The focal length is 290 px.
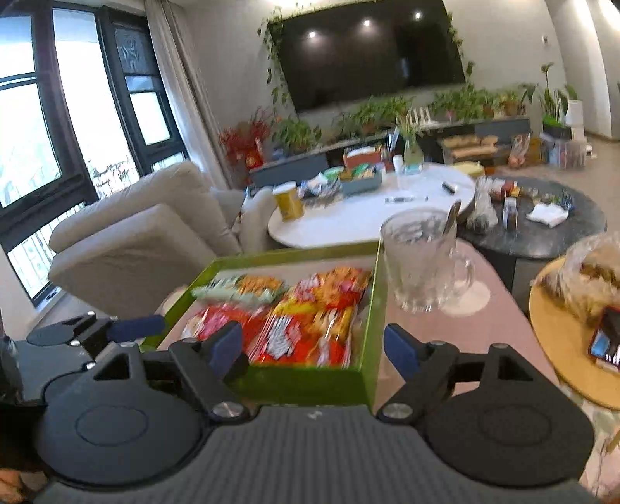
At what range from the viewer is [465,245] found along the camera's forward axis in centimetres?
40.9

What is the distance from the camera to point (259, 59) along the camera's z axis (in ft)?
6.809

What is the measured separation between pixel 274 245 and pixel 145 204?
1.674 ft

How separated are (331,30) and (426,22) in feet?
2.814

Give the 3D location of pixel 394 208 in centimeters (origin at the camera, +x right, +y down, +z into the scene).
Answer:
(24.6, -15.2, 85.5)

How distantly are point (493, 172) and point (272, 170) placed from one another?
185.9cm

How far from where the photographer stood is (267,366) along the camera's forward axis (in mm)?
232

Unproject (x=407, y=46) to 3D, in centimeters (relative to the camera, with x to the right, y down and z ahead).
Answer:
(80.0, -183.0, 190.1)

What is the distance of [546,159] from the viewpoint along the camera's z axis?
1.859 metres

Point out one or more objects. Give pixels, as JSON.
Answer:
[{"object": "green box", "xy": [372, 279]}]

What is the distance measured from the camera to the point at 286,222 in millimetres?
1023

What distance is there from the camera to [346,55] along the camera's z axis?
199.9cm

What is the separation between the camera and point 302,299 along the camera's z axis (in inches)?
13.55

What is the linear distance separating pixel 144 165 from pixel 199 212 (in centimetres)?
147.4

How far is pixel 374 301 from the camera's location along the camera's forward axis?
0.276 metres

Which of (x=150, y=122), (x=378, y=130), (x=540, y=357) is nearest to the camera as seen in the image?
(x=540, y=357)

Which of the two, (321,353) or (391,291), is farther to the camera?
(391,291)

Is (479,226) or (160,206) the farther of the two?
(479,226)
